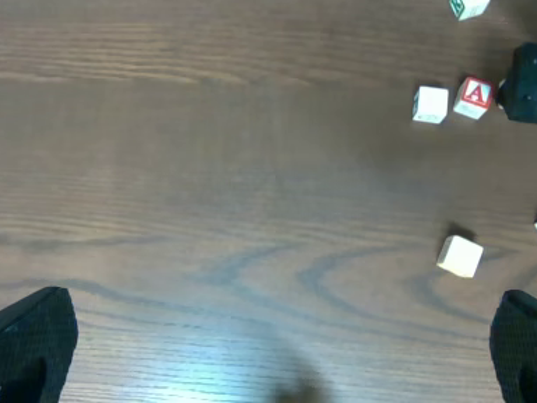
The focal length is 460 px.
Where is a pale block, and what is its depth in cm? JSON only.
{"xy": [476, 90], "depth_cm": 47.8}
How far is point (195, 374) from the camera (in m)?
0.447
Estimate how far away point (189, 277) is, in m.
0.474
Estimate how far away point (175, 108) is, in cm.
52.8
